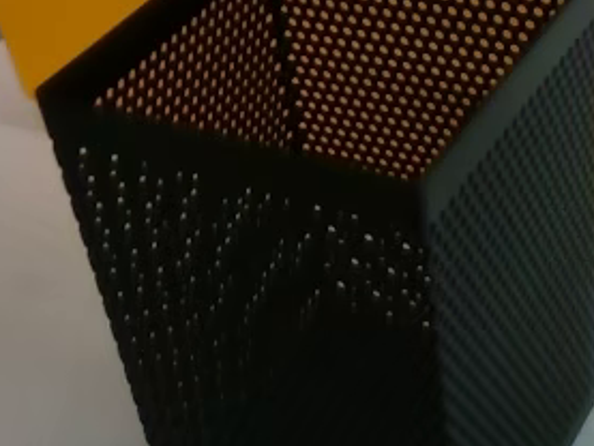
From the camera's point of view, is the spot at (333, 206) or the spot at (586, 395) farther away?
The spot at (586, 395).
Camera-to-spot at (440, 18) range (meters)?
0.250 m.
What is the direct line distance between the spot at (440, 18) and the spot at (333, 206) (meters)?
0.071 m.
